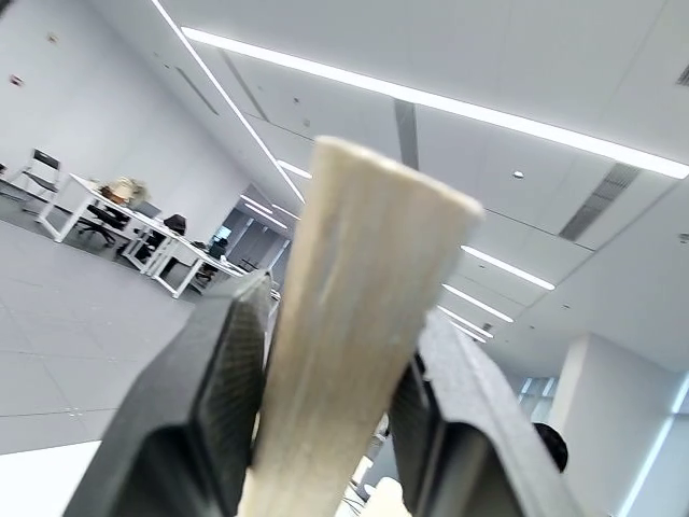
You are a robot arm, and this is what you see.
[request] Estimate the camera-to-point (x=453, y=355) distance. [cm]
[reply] 6.4 cm
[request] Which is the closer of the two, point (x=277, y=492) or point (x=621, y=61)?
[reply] point (x=277, y=492)
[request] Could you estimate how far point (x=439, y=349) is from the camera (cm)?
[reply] 6.5 cm
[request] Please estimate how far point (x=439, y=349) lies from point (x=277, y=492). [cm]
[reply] 5.1 cm
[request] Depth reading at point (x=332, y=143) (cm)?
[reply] 6.0 cm
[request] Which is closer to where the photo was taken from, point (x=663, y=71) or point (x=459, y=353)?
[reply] point (x=459, y=353)
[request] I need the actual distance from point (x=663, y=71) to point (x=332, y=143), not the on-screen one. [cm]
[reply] 206.0 cm
